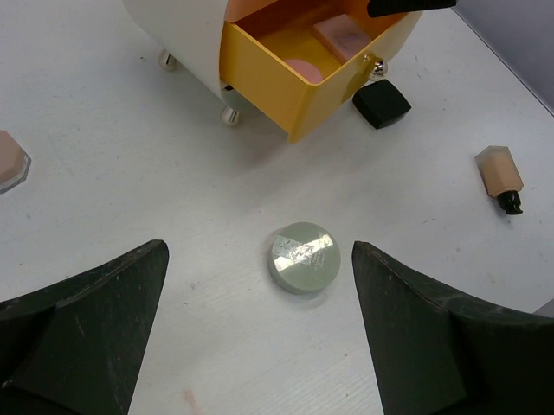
closer one? the spot at pixel (493,171) / the compact @ (303,257)

The compact @ (303,257).

closer one? the spot at pixel (138,79) / the spot at pixel (338,99)

The spot at pixel (338,99).

closer one? the spot at pixel (235,384) / the spot at pixel (402,275)

The spot at pixel (402,275).

closer one? the spot at pixel (221,47) / the spot at pixel (138,282)

The spot at pixel (138,282).

